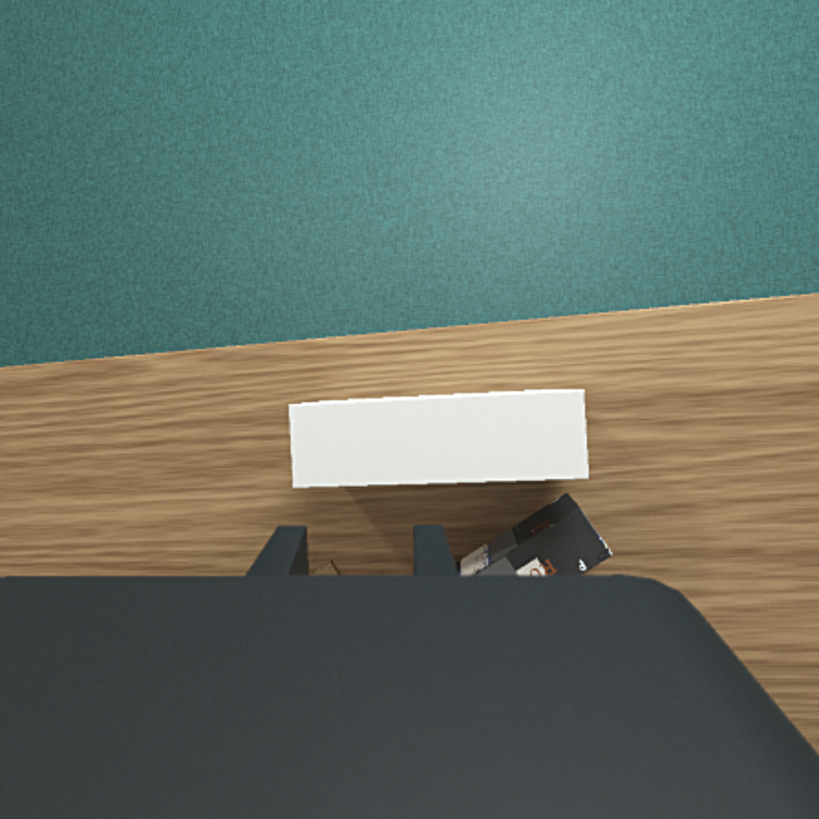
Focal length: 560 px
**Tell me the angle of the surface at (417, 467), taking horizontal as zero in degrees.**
0

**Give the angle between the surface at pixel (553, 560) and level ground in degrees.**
0

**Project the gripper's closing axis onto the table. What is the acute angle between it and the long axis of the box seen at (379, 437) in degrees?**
3

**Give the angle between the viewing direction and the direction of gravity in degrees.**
7

